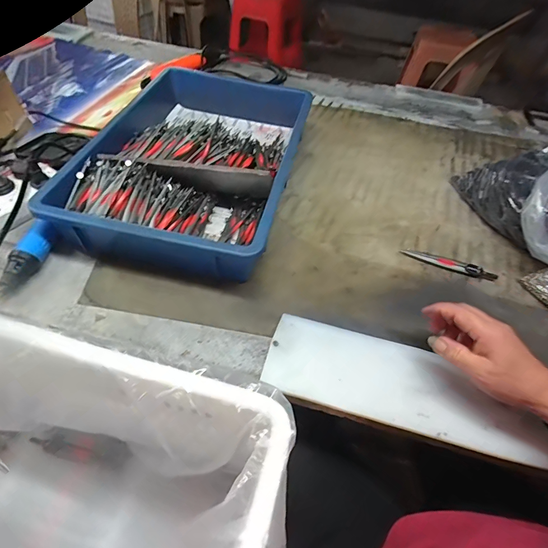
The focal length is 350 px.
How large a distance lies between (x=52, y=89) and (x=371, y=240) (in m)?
0.752

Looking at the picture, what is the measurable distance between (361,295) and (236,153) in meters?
0.290

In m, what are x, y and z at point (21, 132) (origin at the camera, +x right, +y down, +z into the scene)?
(-0.446, -0.249, 0.617)

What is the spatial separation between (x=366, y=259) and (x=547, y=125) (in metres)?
0.654

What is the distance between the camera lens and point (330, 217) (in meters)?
0.549

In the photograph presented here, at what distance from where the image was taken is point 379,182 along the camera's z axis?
0.620 m

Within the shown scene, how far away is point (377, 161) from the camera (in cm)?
66.3

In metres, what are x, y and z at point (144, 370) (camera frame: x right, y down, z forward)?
(-0.105, 0.078, 0.283)

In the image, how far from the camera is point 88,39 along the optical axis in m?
0.925

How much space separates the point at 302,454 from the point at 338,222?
32.9 cm

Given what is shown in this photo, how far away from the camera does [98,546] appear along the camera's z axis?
388 millimetres

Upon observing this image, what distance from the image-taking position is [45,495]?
16.18 inches

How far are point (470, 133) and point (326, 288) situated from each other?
1.836 ft

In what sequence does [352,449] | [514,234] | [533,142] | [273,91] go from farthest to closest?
[533,142], [273,91], [514,234], [352,449]

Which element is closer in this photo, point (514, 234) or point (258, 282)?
point (258, 282)

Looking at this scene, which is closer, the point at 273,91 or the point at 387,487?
the point at 387,487

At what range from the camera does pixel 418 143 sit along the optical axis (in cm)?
72.7

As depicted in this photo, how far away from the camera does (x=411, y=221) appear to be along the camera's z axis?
1.863ft

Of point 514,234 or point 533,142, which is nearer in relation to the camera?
point 514,234

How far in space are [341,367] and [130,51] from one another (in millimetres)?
990

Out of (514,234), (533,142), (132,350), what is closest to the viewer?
(132,350)

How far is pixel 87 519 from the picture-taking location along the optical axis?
15.80 inches

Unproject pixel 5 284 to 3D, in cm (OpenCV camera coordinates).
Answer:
(-31.8, 1.3, 41.5)
